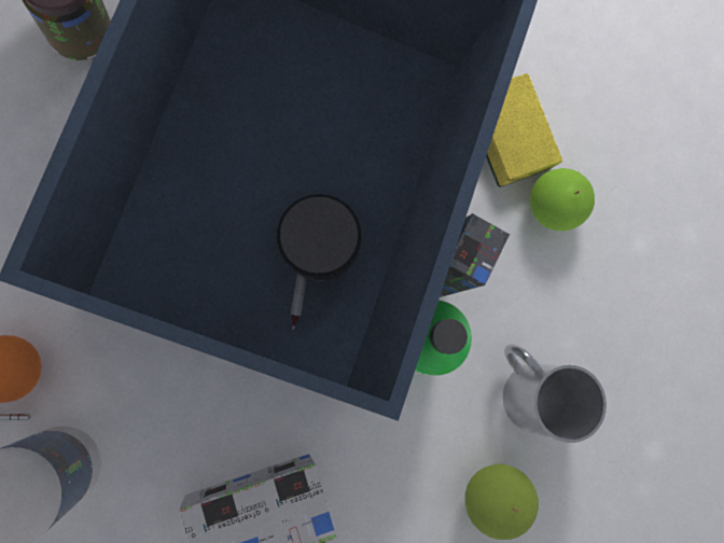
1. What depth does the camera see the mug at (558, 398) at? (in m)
0.758 metres
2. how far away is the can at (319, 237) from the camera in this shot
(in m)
0.687 metres
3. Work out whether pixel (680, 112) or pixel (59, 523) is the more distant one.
Pixel (680, 112)
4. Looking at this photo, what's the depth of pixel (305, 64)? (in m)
0.754 metres
